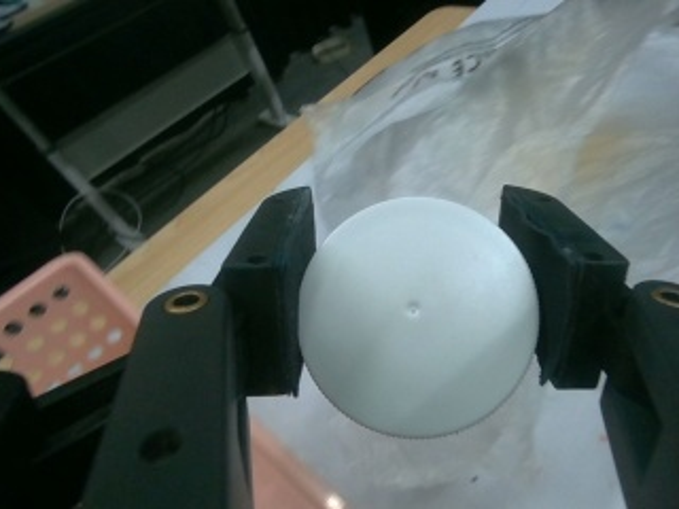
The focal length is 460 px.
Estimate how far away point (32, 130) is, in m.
1.272
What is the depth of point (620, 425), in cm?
7.7
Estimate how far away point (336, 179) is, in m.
0.366
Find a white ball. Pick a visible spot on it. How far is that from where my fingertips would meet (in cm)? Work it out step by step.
Where the fingertips would meet: pixel (402, 235), depth ≈ 10.8 cm
White ball: pixel (421, 297), depth ≈ 8.8 cm
Ahead = object depth - fingertip depth = 8.8 - 10.8 = -2.0 cm
Right of the fingertips ≈ 0.3 cm
Down from the fingertips ≈ 1.3 cm
Distance = √(ahead² + right² + down²) = √((-2.0)² + 0.3² + 1.3²) = 2.4 cm
